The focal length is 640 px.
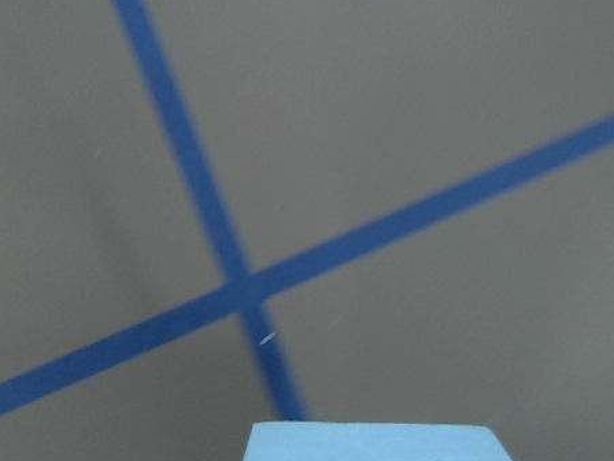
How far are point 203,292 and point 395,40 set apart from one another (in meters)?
0.112

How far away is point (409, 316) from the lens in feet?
0.734

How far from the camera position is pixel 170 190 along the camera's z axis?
0.219 metres

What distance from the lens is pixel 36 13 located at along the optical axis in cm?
21.8

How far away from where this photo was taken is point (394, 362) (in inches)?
8.78

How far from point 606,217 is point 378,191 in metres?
0.085

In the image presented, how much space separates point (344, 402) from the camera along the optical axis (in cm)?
22.1

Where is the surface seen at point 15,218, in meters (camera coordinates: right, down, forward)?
(-0.097, -0.004, 0.216)

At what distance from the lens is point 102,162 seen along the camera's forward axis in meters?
0.218

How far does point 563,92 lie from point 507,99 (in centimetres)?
2.2

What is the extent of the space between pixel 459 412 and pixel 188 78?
15.0 cm

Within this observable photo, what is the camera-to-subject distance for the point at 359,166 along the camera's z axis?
224 mm

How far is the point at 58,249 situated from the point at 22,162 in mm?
31

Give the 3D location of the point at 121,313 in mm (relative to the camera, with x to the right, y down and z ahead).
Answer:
(-63, 28, 217)

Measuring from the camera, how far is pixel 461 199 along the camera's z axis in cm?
22.6

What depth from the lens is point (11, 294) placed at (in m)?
0.215

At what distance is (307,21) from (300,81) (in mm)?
22

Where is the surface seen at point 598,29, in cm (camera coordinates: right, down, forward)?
(10.8, -7.4, 23.1)
